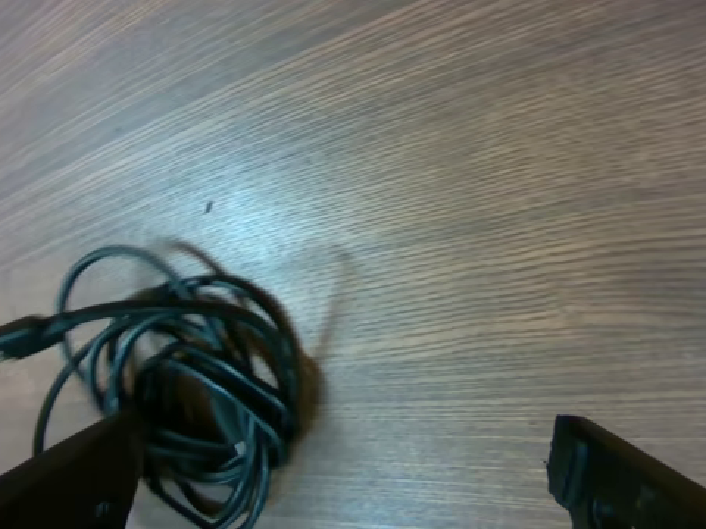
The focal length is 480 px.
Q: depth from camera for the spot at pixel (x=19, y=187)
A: Its depth is about 325 millimeters.
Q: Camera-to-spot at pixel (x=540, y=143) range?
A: Its depth is about 184 millimeters.
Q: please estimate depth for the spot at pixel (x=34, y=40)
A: Maybe 300 millimeters.
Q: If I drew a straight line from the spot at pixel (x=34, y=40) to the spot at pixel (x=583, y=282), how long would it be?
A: Best guess: 348 millimeters.
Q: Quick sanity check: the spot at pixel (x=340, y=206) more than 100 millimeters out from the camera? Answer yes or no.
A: yes
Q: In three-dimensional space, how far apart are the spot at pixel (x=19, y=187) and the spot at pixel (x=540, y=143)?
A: Close to 333 millimeters.
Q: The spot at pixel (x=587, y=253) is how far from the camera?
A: 182 millimeters or so.
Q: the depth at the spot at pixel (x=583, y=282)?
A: Somewhere near 185 millimeters.
